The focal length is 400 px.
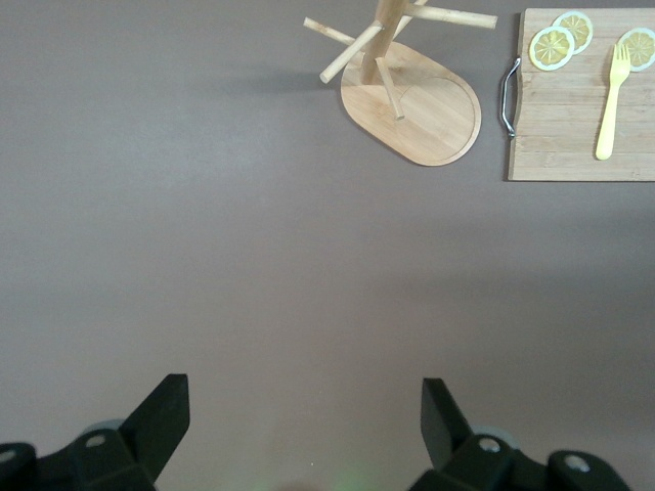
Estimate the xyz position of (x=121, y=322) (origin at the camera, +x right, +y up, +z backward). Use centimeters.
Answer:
(-34.2, -11.9, -64.4)

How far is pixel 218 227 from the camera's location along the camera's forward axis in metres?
0.62

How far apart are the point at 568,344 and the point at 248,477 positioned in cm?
59.1

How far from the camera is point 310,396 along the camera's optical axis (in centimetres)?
66.5

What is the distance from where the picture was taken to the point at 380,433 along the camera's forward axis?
676 mm

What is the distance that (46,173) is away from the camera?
0.60m

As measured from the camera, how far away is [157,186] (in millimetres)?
608

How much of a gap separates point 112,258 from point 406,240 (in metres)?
0.47

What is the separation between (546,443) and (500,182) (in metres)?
0.46

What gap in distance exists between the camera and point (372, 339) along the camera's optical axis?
0.65 m

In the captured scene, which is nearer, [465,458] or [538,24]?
[465,458]

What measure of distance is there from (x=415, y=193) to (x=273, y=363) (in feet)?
1.17

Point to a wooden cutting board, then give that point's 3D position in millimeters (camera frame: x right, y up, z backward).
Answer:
(583, 113), at (373, 202, -579)

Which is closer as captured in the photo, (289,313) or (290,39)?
(290,39)

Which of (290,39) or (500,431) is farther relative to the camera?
(500,431)

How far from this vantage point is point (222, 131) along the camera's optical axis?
1.948ft

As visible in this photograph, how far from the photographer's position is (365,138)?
0.59 metres

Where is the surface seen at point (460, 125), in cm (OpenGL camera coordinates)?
(19.2, 18.5, -58.8)
